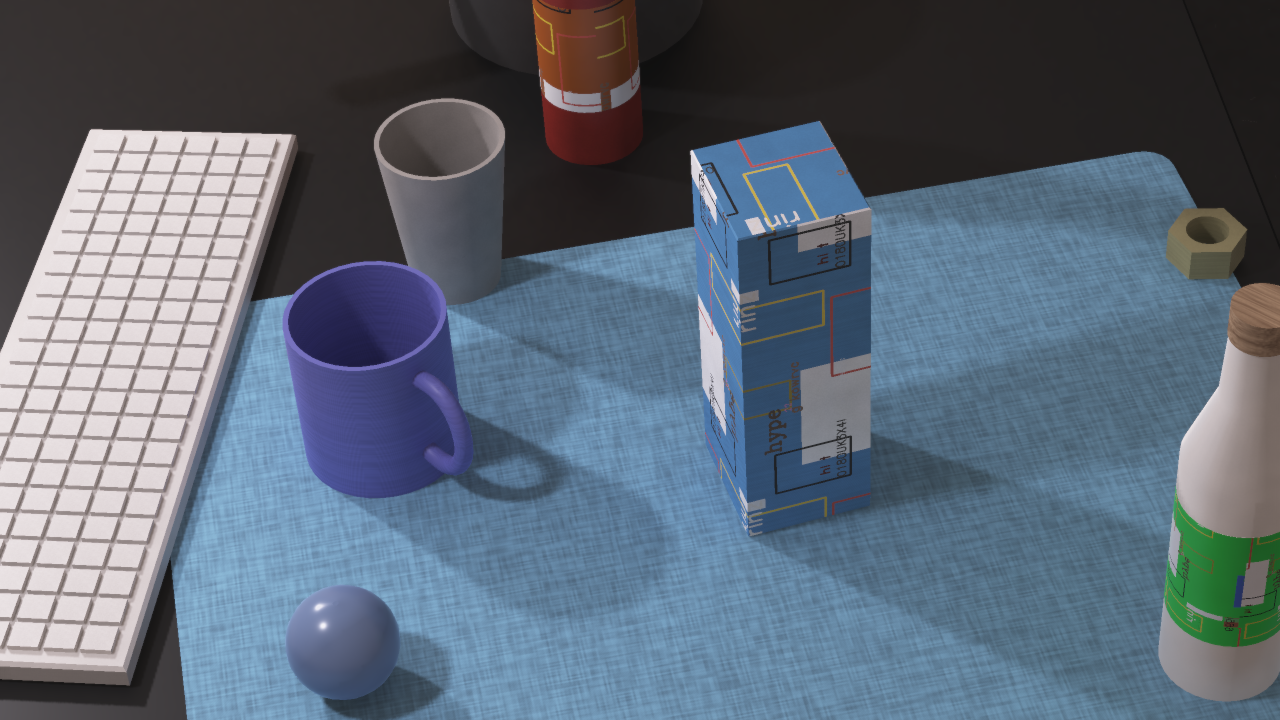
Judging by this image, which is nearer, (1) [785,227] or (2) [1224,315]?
(1) [785,227]

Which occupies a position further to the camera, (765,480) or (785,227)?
(765,480)

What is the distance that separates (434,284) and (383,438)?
0.086 m

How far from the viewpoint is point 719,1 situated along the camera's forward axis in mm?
1823

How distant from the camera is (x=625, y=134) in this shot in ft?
5.574

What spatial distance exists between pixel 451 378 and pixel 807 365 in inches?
8.10

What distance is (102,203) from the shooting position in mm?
1680

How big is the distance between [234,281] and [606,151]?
241mm

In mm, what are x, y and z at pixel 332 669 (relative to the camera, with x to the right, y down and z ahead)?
(-149, 150, 1363)

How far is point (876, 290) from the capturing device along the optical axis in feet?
5.263

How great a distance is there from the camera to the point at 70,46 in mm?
1824

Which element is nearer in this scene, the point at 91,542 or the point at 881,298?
the point at 91,542

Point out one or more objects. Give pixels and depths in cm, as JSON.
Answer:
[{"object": "bottle", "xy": [1229, 520], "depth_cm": 128.6}, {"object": "ball", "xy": [342, 642], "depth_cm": 136.1}]

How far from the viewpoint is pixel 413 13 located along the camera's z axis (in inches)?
72.09

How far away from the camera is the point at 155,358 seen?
157.1 cm

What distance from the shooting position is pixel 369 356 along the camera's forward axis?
5.067 feet

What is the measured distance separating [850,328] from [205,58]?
59.4 cm

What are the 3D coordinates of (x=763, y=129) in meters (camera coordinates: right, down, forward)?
(0.076, -0.141, 1.722)
